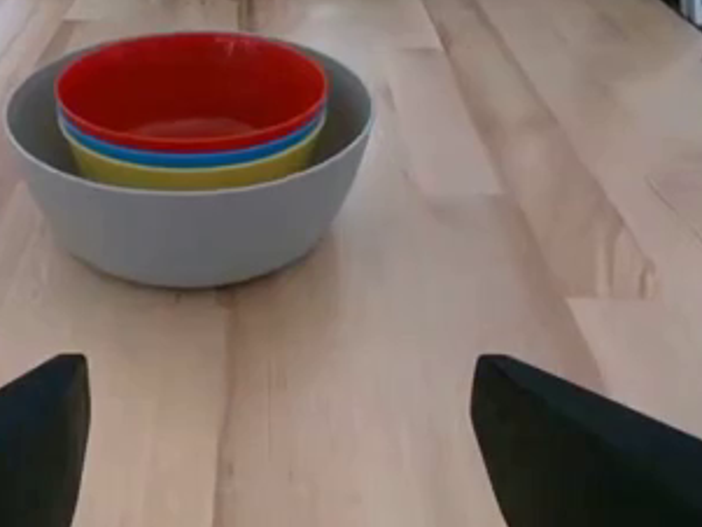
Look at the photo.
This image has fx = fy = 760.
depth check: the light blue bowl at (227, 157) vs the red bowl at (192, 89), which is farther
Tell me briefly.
The red bowl is more distant.
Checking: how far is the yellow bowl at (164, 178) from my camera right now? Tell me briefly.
27.2cm from the camera.
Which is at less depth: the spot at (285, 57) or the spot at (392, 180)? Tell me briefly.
The spot at (285, 57).
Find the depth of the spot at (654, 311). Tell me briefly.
Its depth is about 32.8cm.
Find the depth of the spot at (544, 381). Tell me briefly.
Approximately 9.9cm.
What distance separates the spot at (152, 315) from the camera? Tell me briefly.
Around 29.0cm.
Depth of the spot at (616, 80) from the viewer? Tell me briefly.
That's 51.3cm.
